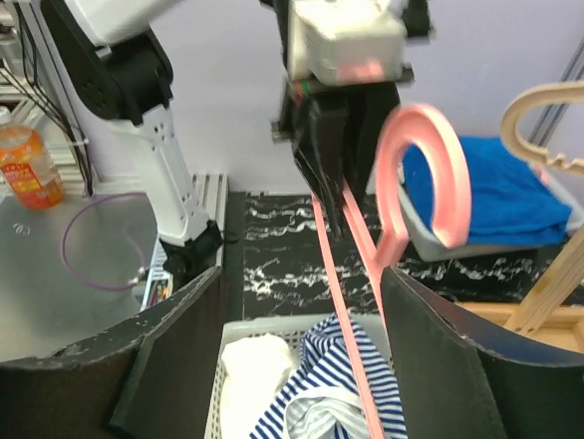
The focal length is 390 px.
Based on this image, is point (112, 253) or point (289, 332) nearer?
point (289, 332)

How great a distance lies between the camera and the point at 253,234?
792 mm

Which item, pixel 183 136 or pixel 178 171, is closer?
pixel 178 171

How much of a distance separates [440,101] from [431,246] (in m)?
0.327

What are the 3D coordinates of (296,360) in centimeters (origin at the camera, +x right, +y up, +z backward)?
(0.5, -17.2, -47.5)

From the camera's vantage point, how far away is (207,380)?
4.67 inches

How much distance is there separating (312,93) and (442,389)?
0.597ft

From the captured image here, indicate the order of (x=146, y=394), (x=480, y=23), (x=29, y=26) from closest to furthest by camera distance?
1. (x=146, y=394)
2. (x=29, y=26)
3. (x=480, y=23)

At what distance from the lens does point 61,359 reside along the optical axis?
0.066m

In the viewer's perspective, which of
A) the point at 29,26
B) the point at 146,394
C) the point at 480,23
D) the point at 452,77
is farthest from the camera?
the point at 452,77

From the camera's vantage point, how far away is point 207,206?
0.844 m

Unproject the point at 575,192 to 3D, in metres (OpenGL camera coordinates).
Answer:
(0.599, 0.058, -0.796)

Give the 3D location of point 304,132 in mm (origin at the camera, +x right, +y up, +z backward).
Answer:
(8, 57, -256)

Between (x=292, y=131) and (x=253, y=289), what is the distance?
17.98 inches

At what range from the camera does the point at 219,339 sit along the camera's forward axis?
134mm

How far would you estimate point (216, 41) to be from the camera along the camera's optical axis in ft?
2.340

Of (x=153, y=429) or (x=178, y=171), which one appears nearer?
(x=153, y=429)

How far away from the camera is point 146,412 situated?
7.5 cm

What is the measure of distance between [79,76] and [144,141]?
0.298 ft

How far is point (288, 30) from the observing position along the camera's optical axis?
10.36 inches

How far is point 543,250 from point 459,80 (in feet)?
1.293

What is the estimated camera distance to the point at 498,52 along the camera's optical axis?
75.1 centimetres

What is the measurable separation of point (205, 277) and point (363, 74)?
0.126 metres
